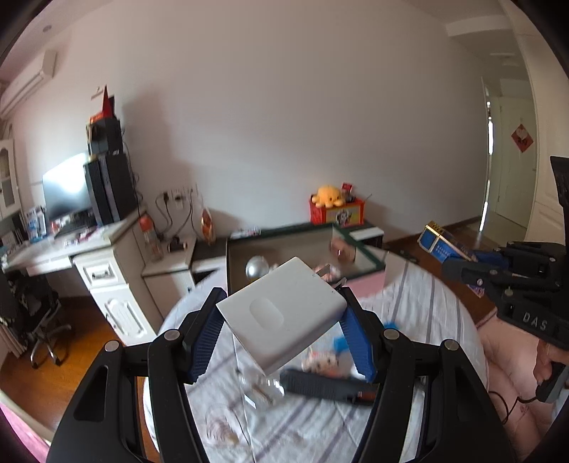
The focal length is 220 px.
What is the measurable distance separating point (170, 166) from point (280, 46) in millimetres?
1079

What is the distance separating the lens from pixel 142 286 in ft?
3.337

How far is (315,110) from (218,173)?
0.766m

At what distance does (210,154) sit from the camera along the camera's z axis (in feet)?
4.098

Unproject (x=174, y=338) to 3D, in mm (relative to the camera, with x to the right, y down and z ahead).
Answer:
(-41, 40, 71)

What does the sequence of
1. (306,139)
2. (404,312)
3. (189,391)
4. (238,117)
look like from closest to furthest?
(189,391)
(404,312)
(238,117)
(306,139)

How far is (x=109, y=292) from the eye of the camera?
33.38 inches

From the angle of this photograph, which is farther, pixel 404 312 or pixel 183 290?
pixel 183 290

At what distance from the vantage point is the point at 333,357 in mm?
246

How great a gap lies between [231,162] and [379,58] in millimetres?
1466

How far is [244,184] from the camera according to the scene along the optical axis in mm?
1373

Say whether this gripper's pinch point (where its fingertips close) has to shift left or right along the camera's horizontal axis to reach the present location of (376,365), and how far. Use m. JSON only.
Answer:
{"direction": "right", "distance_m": 0.035}

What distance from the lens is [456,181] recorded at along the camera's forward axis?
1808 millimetres

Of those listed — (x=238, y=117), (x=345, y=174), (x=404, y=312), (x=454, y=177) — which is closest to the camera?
(x=404, y=312)

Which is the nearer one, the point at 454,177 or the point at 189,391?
the point at 189,391

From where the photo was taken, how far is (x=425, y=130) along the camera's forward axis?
1509 millimetres

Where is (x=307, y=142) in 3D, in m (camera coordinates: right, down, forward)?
(0.182, -0.605, 1.360)

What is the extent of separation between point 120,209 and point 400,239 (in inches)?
88.01

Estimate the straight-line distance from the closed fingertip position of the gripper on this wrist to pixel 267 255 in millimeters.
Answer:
415

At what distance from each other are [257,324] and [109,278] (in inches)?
44.18

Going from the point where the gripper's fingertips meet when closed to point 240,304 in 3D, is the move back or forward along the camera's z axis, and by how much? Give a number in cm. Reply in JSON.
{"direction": "back", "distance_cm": 3.7}

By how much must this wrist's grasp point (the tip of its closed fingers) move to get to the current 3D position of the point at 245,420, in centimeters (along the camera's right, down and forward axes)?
(-4.0, 18.5, 5.6)

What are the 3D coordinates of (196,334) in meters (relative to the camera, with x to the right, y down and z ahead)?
(-0.033, 0.040, 0.076)

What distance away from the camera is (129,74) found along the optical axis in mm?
888

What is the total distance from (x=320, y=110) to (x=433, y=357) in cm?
153.3

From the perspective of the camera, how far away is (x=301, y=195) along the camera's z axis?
1.489m

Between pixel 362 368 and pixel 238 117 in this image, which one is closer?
pixel 362 368
